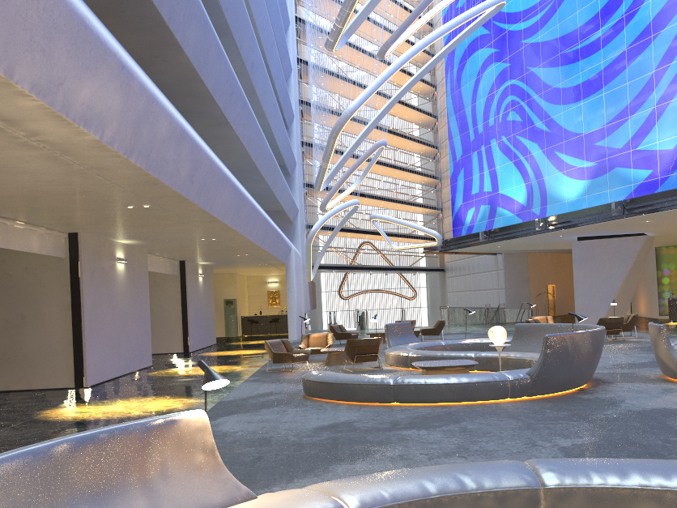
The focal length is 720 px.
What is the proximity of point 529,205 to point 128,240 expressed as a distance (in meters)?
21.3

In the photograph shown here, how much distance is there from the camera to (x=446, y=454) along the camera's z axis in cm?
732

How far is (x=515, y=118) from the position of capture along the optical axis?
1381 inches

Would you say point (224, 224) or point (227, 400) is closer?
point (227, 400)

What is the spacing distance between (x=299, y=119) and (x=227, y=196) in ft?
99.3

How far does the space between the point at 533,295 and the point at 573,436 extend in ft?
130

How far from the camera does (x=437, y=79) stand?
200ft

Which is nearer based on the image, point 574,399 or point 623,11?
point 574,399

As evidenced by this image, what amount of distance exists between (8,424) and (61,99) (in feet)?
21.3

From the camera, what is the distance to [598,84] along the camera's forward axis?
2910 cm

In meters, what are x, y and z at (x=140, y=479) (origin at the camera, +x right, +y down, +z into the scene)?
(-1.14, 1.29, 4.06)

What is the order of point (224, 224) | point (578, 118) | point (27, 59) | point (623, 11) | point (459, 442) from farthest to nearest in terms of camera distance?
point (578, 118)
point (623, 11)
point (224, 224)
point (459, 442)
point (27, 59)

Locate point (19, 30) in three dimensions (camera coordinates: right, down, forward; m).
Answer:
(-2.39, -1.67, 5.48)

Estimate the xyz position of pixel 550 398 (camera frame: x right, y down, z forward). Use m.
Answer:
(3.26, 2.22, 10.92)

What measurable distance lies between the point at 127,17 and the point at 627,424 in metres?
10.3

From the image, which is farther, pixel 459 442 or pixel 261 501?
pixel 459 442

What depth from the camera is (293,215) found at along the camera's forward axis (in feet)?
124

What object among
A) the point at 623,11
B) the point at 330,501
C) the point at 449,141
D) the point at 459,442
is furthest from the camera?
the point at 449,141

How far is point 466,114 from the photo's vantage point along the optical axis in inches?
1574

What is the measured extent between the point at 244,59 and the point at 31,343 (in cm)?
982

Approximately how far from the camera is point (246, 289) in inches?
1694

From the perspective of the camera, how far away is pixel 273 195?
111 feet

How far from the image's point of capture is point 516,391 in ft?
35.3
